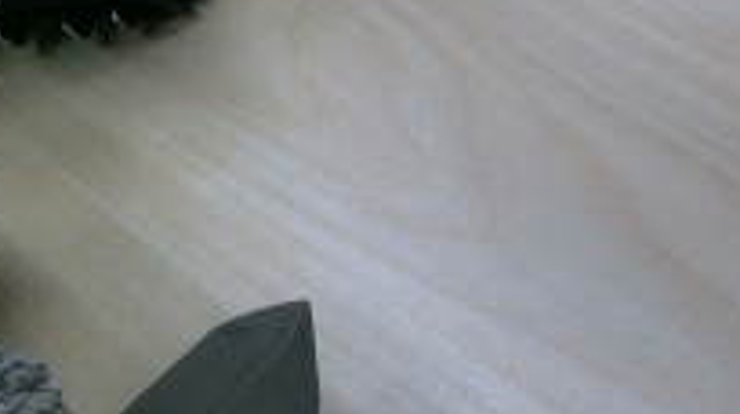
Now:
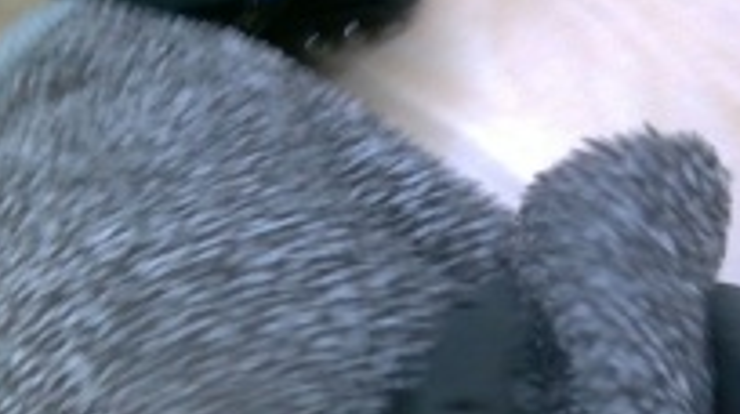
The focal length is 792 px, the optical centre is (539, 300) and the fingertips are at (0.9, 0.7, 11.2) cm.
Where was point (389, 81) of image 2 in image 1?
[155, 88]
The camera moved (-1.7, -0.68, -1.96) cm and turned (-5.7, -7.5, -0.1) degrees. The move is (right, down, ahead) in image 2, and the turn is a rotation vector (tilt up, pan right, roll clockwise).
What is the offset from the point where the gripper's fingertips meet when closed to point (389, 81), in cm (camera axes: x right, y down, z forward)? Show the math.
Match in image 1: (155, 88)
Lens distortion: small
Without the rotation = (155, 88) rotated by (5.7, 7.5, 0.1) degrees = (267, 14)
Shift in x = 267 - 389 = -122 px
Pixels from centre = 267 - 539 = -272 px
Depth = (focal length · move right - pixels from centre · move ahead) / shift = (792 · (-1.7) - (-272) · (-1.96)) / (-122) = (-1346.4 - 533.12) / (-122) = -1879.52 / (-122) = 15.4 cm
Right of the camera = (x - centre x) · depth / focal length = (389 - 539) · 15.4 / 792 = -2.9 cm
Down from the camera = (y - centre y) · depth / focal length = (81 - 300) · 15.4 / 792 = -4.3 cm
Offset = (right, down, depth) - fingertips = (-2.9, -4.3, 15.4) - (0.9, 0.7, 11.2) = (-3.8, -5.0, 4.2) cm
If I closed now, would that point be between the fingertips? no
